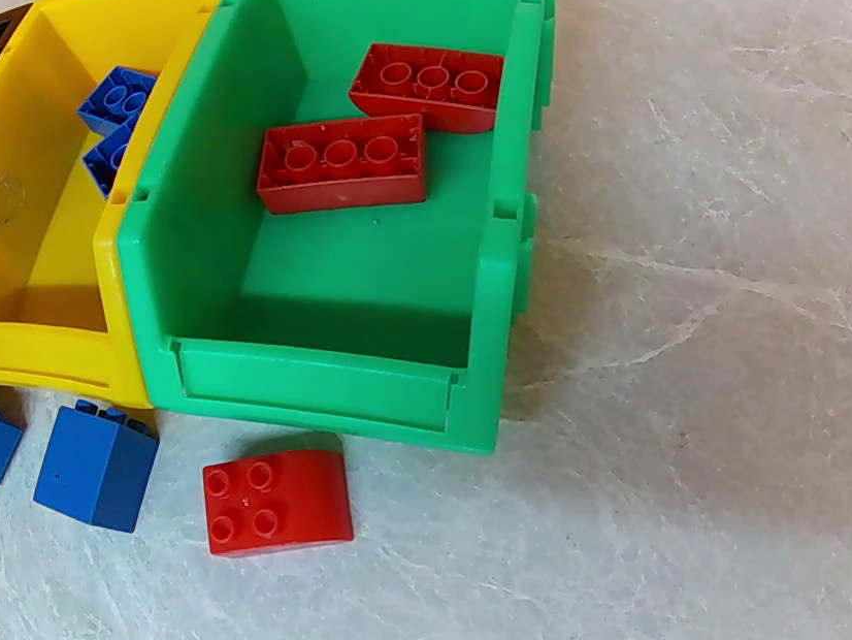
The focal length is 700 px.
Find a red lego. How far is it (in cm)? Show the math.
Location: (285, 500)
Edges: (206, 510), (347, 492)
Size in pixels = sqrt((347 - 206)**2 + (510 - 492)**2) = 142 px
Physical size ~ 5.0 cm
Distance from the camera = focal length * physical size / size in pixels = 700 * 5.0 / 142 = 24.6 cm
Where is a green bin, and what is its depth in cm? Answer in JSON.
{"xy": [354, 319], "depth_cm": 25.6}
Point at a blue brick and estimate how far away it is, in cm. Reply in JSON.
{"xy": [97, 467], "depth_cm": 22.5}
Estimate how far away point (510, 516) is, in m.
0.236
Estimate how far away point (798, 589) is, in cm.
21.7
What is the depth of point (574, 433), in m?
0.240
